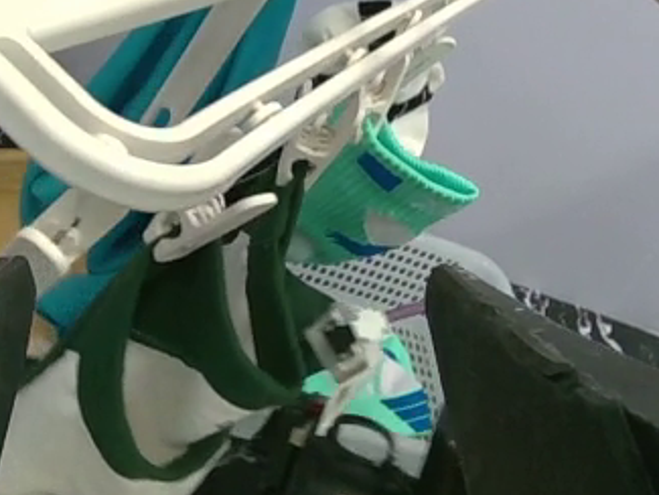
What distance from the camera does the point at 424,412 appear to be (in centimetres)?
79.7

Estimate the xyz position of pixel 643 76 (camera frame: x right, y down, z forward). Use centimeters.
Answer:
(32.7, -18.1, 85.3)

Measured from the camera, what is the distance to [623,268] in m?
1.072

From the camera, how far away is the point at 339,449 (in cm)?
44.1

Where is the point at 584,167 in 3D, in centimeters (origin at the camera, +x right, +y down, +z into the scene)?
(29.2, -9.4, 94.3)

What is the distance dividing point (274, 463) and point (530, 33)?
0.550 metres

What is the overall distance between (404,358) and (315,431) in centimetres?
39.6

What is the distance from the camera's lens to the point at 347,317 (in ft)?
1.499

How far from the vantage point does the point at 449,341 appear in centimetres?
14.1

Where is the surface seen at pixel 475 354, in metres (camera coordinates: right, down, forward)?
(0.022, 0.016, 0.125)

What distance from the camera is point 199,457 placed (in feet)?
1.252

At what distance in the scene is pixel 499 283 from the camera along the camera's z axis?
0.942 meters

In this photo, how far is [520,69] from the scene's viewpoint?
84.5cm

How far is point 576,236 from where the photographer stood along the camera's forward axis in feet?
3.369

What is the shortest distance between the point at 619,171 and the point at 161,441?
0.735 meters
